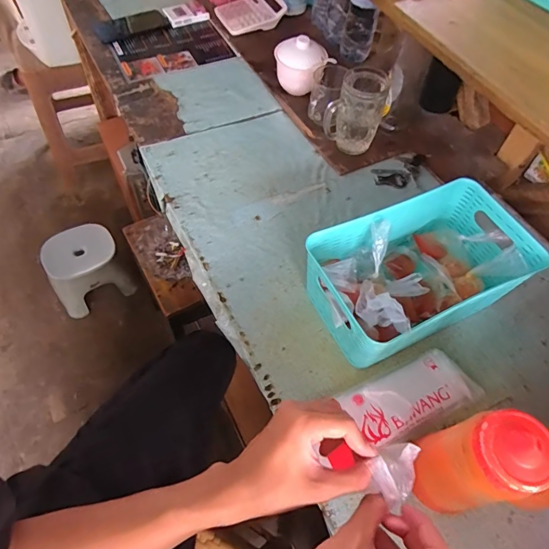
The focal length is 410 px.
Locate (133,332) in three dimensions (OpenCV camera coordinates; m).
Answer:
(-0.460, 0.191, 1.327)

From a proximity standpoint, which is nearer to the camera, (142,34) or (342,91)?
(342,91)

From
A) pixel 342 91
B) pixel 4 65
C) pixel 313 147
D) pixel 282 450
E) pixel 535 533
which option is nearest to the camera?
pixel 282 450

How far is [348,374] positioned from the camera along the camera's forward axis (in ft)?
1.732

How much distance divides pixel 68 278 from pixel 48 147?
30.05 inches

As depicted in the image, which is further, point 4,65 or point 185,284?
point 4,65

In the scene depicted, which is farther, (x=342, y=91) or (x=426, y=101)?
(x=426, y=101)

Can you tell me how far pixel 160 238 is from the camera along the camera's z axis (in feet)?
3.267

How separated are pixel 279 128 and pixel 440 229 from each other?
36.8 cm

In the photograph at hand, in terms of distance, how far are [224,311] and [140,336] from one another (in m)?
0.845

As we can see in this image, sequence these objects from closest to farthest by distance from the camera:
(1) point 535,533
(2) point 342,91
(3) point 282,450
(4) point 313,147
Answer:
(3) point 282,450 → (1) point 535,533 → (2) point 342,91 → (4) point 313,147

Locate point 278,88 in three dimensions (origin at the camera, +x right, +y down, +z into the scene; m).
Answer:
(0.009, -0.385, 0.841)

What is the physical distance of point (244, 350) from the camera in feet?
1.768

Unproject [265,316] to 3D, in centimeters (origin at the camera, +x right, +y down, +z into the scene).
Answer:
(-1.2, 5.9, 56.9)

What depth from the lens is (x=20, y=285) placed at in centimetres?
135.2

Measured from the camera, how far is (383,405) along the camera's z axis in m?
0.484

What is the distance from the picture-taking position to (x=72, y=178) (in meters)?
1.596

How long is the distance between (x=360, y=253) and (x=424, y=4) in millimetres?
310

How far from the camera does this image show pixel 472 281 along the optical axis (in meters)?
0.568

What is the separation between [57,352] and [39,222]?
1.764 feet

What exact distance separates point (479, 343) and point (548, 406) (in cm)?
10.8

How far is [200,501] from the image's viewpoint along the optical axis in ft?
1.114

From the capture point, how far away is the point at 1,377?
1.229m
